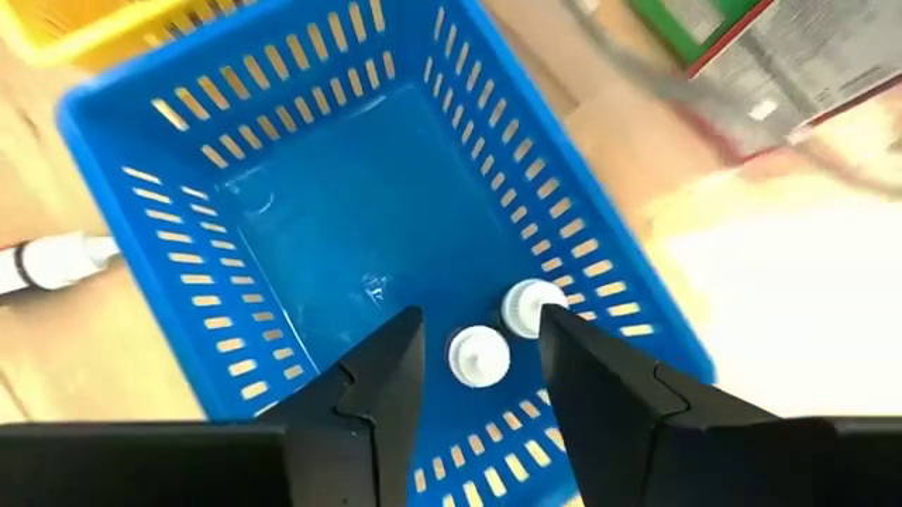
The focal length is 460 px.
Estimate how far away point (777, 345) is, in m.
0.175
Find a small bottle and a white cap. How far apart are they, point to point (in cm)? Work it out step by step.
Small bottle: pixel (51, 261), depth ~ 14.9 cm
White cap: pixel (477, 349), depth ~ 12.6 cm
Gap in the image plane ~ 14.0 cm
Depth gap = 14.9 - 12.6 = 2.3 cm
Straight-line distance = sqrt(gap in the image plane**2 + depth gap**2) = sqrt(14.0**2 + 2.3**2) = 14.2 cm
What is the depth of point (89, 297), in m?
0.163
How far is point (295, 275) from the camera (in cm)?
16.7
